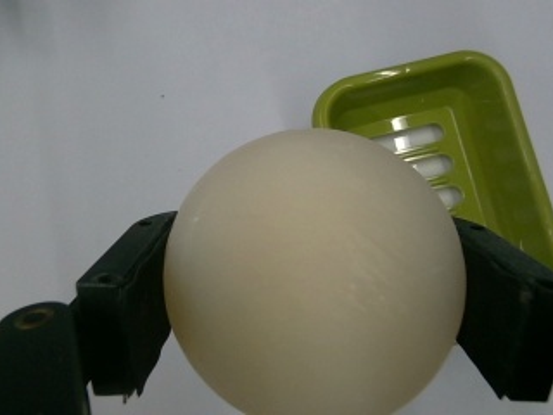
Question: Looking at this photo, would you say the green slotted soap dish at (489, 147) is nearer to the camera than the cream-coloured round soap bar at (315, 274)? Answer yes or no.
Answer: No

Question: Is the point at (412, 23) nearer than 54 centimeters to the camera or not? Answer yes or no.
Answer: Yes

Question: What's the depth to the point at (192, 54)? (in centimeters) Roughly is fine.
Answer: 22 centimeters

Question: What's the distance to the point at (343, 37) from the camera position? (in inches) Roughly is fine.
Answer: 9 inches

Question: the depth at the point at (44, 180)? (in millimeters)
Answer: 215 millimeters

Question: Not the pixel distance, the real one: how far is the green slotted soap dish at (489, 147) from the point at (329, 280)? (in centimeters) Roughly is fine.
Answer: 16 centimeters

